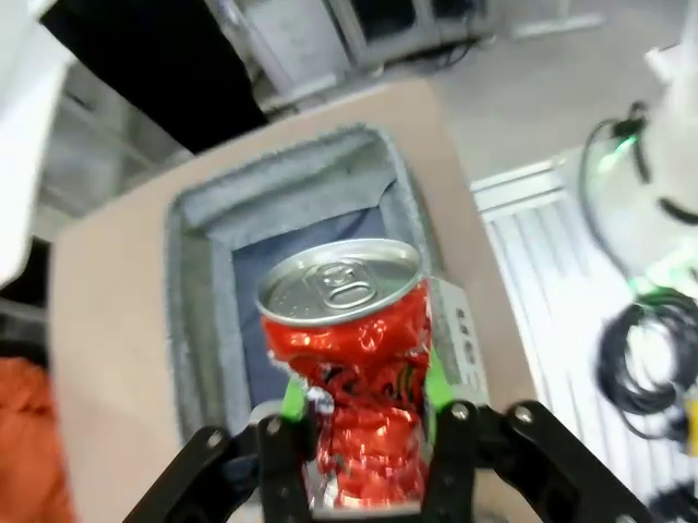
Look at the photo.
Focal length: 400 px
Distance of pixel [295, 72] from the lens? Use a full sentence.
The picture puts pixel [295, 72] at a depth of 1.492 m.
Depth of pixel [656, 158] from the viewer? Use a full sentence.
The distance between the camera and pixel [656, 158] comes out to 0.269 m.
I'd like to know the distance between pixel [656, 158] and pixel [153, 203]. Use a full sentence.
The segment joining pixel [656, 158] and pixel [153, 203] has a length of 0.563 m.
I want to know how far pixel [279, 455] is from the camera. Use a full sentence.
Measured from the camera, pixel [279, 455] is 0.088 m away.
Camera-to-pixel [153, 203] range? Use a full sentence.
From where the picture was taken, pixel [153, 203] is about 0.465 m away.
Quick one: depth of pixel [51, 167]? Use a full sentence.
The distance between the lens and pixel [51, 167] is 1.091 m.
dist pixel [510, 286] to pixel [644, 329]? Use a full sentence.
The actual distance between pixel [510, 286] and pixel [644, 329] is close to 0.180 m.
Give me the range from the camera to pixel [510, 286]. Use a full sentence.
In camera coordinates, pixel [510, 286] has a depth of 0.462 m.
